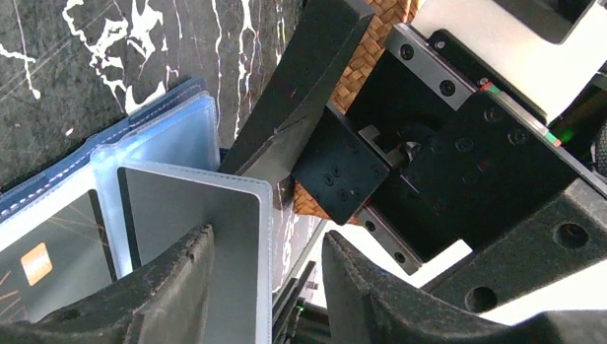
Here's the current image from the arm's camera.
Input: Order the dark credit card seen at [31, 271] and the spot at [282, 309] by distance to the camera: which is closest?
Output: dark credit card seen at [31, 271]
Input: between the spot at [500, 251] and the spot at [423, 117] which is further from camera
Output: spot at [423, 117]
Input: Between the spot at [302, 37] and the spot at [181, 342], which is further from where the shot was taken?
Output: spot at [302, 37]
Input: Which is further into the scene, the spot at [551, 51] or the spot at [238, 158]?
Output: spot at [238, 158]
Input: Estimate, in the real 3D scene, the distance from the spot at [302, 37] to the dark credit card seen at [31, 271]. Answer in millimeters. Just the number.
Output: 116
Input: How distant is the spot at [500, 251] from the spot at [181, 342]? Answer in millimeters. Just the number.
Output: 99
